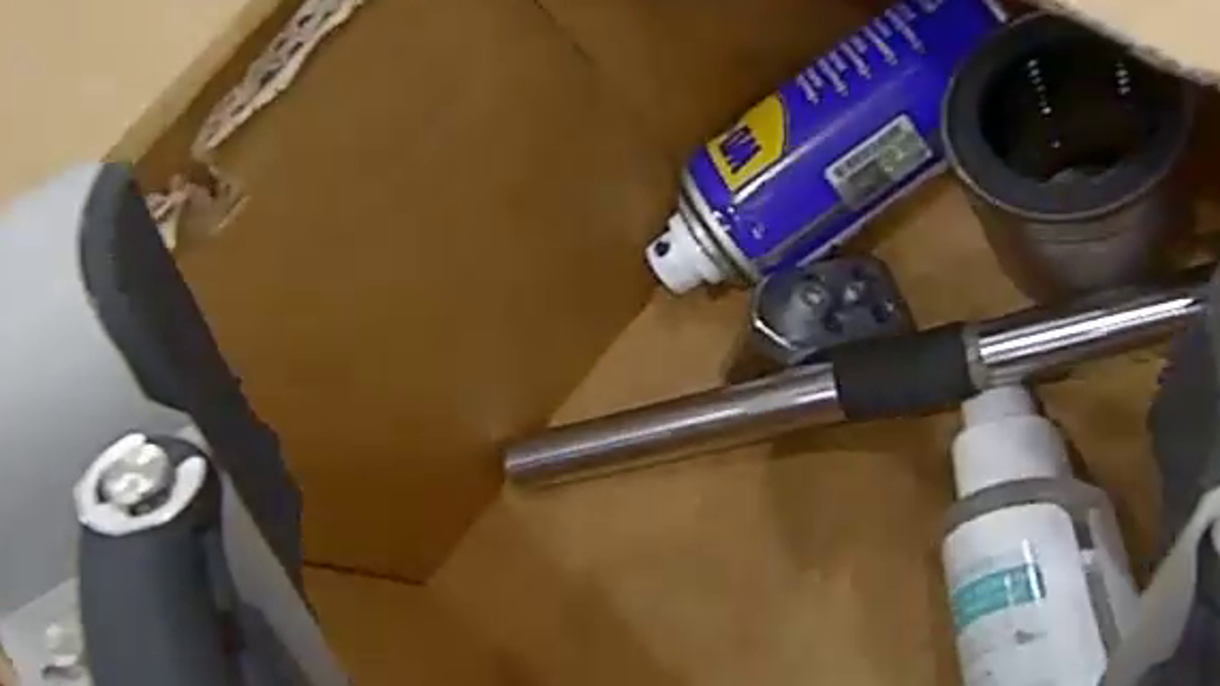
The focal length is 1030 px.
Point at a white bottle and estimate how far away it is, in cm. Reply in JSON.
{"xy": [1018, 590], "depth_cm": 20.0}
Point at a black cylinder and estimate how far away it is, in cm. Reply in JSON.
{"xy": [1075, 139], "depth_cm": 22.9}
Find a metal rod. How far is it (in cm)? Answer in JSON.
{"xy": [736, 422], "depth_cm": 26.7}
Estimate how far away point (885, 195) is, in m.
0.271
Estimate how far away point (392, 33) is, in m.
0.209
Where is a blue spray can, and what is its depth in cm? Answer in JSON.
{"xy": [815, 139], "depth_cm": 26.4}
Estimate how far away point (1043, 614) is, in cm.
19.7
